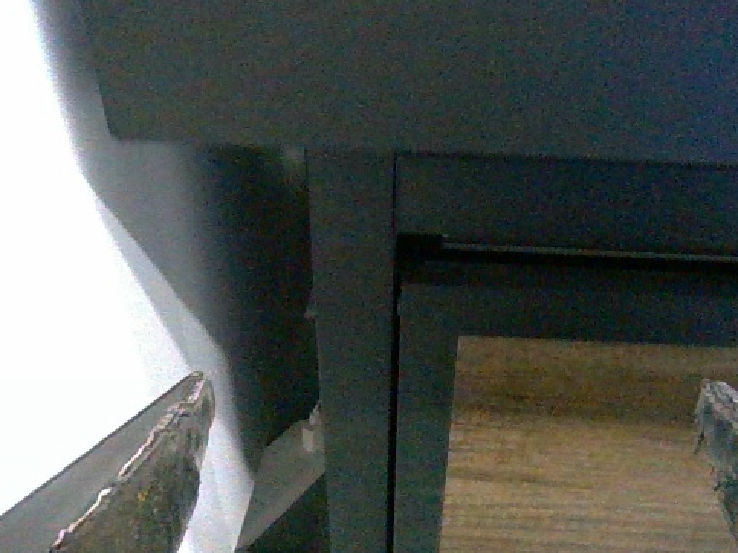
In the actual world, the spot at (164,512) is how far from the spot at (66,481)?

Somewhere around 16 mm.

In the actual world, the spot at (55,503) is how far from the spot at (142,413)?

Somewhere around 18 mm.

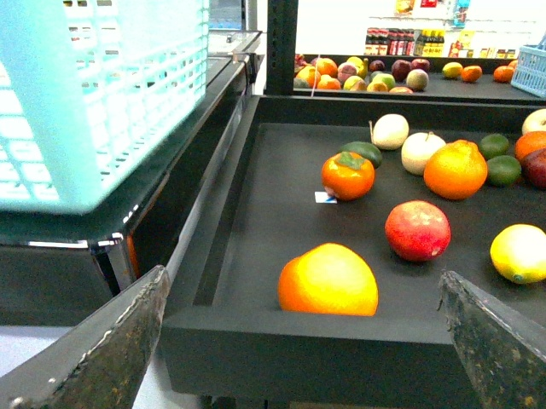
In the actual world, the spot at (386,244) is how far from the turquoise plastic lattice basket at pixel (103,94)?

Somewhere around 411 mm.

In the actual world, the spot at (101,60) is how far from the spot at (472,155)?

Somewhere around 579 mm.

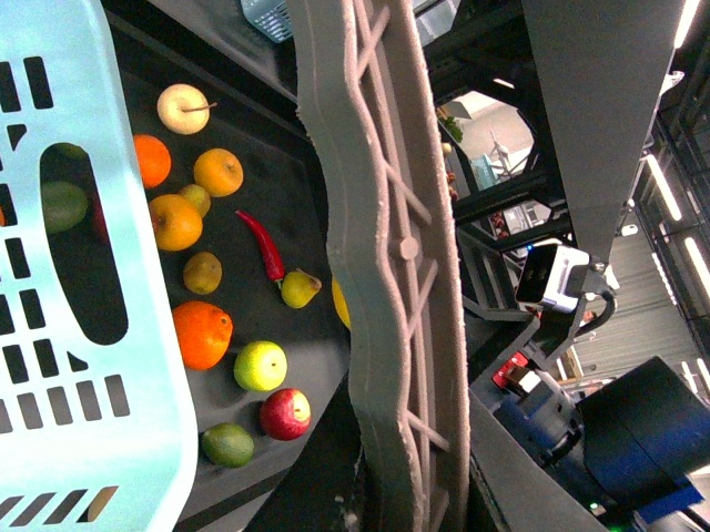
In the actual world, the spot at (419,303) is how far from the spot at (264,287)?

Somewhere around 771 mm.

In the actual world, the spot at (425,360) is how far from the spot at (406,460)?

Somewhere around 15 mm.

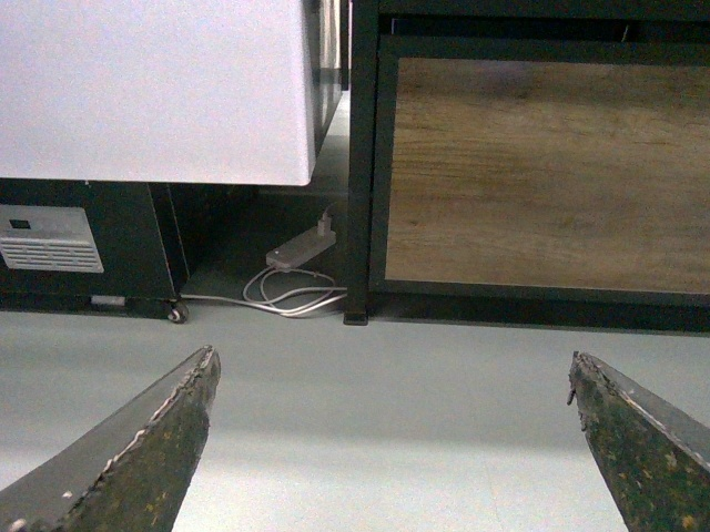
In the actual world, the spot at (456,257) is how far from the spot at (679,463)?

Somewhere around 825 mm.

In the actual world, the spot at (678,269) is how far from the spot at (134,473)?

Somewhere around 1051 mm.

